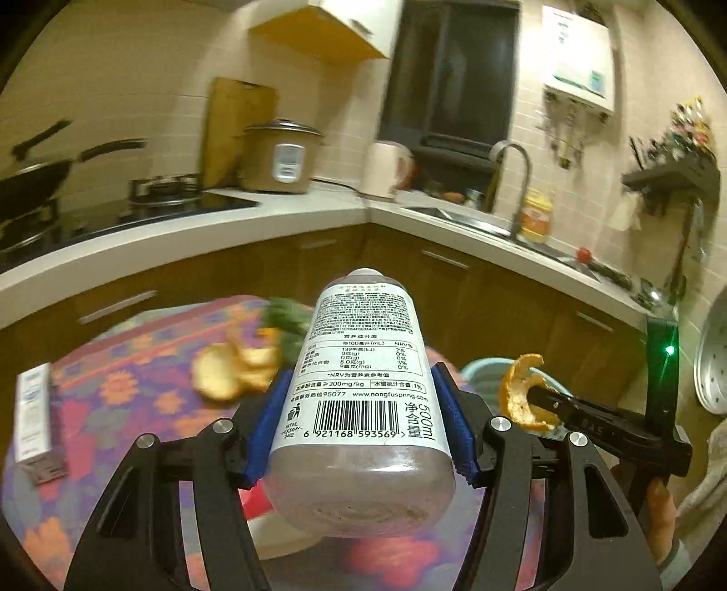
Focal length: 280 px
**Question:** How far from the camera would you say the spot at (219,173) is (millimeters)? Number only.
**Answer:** 848

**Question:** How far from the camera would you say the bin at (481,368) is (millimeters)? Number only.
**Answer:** 473

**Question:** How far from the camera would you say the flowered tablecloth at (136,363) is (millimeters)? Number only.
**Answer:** 251

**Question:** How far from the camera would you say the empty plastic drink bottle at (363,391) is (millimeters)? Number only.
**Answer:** 87

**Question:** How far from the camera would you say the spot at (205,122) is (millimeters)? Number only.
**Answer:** 747

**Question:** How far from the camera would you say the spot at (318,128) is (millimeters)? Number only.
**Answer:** 1214

